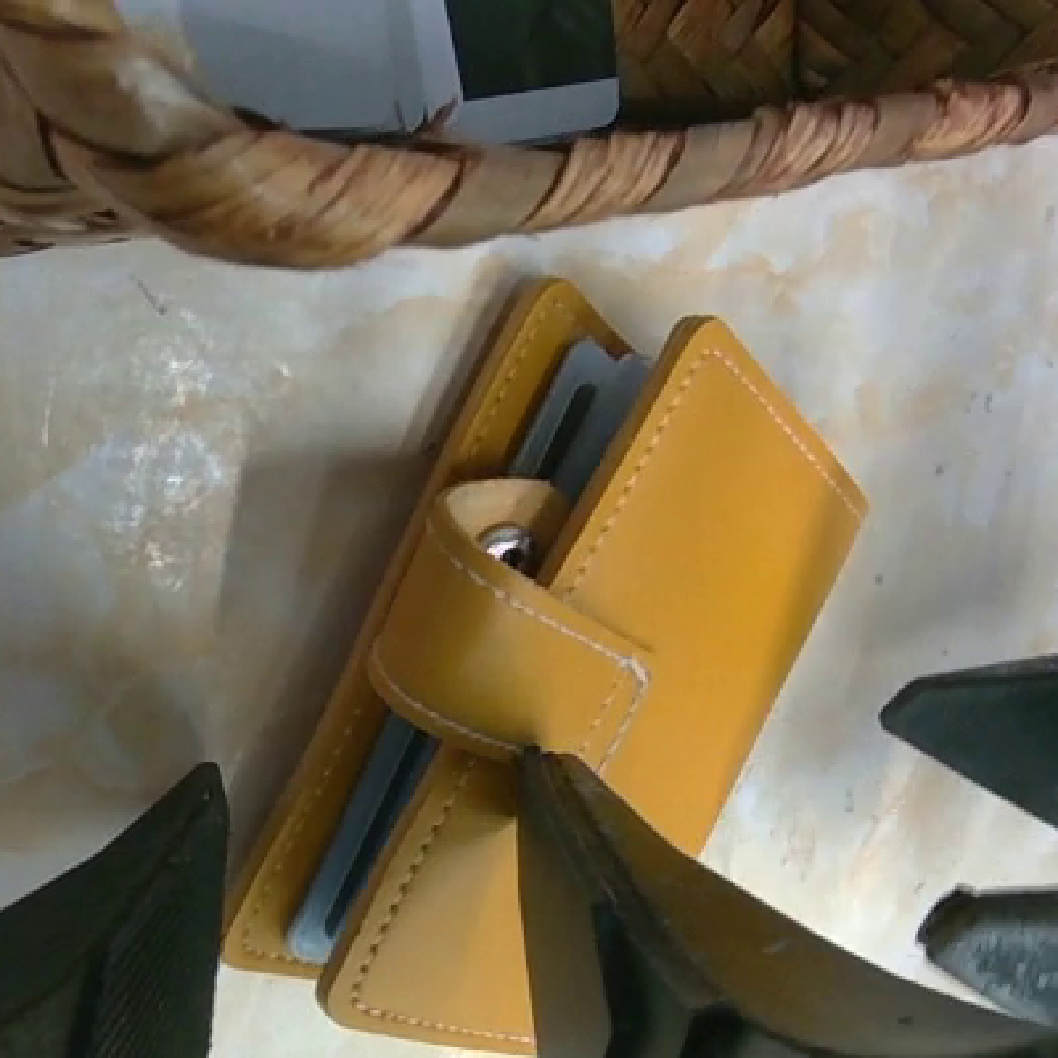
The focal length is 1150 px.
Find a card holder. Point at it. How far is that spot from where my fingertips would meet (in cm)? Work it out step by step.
Where the fingertips would meet: at (386, 783), depth ≈ 14.9 cm
Card holder: at (612, 659), depth ≈ 15.1 cm
Ahead = object depth − fingertip depth = 15.1 − 14.9 = 0.2 cm
Right of the fingertips ≈ 3.0 cm
Down from the fingertips ≈ -1.6 cm
Distance = √(ahead² + right² + down²) = √(0.2² + 3.0² + (-1.6)²) = 3.4 cm
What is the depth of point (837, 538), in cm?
17.9
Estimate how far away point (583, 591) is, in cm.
14.8
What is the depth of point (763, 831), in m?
0.229
